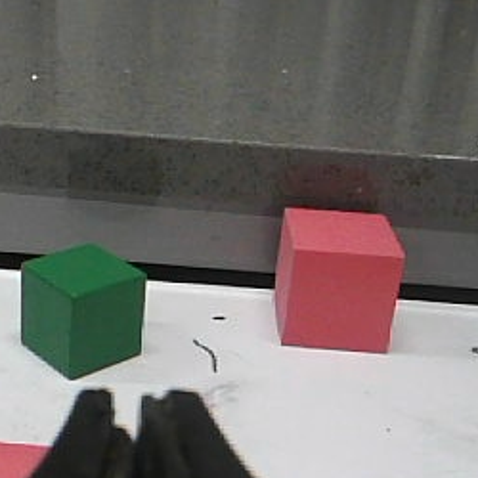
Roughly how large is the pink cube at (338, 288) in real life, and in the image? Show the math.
Actual size: about 7.8 cm
Opposite edges: (334, 346), (344, 213)
Size in pixels = sqrt((344 - 334)^2 + (346 - 213)^2) = 133 px
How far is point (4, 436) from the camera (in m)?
0.431
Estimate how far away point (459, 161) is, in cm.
54.9
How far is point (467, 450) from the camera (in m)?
0.446
